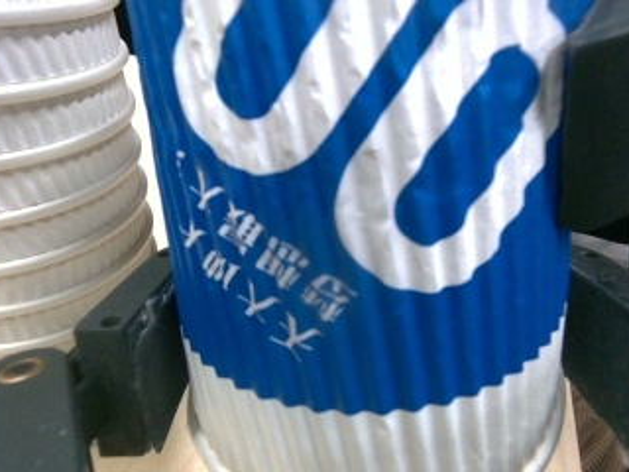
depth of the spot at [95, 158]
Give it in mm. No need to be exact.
118 mm
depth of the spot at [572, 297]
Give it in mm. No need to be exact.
75 mm
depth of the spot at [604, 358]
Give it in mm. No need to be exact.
68 mm
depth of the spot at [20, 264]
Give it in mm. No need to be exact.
114 mm
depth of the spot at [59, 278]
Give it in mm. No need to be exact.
124 mm
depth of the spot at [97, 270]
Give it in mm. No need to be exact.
132 mm
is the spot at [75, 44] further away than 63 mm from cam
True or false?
True
